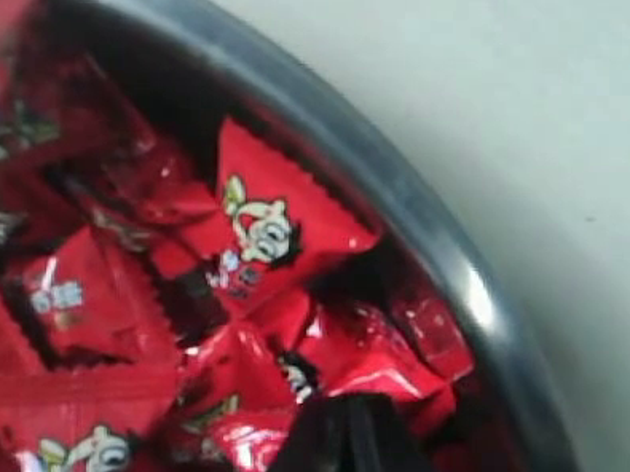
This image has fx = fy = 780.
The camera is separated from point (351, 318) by fourteen centimetres.
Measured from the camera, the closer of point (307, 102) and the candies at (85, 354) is point (307, 102).
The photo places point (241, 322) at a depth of fourteen centimetres.
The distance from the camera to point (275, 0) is fifteen centimetres.
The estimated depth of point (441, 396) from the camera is thirteen centimetres.
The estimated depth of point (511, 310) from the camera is eleven centimetres.
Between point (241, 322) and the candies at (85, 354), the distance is three centimetres.
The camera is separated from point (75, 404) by thirteen centimetres.
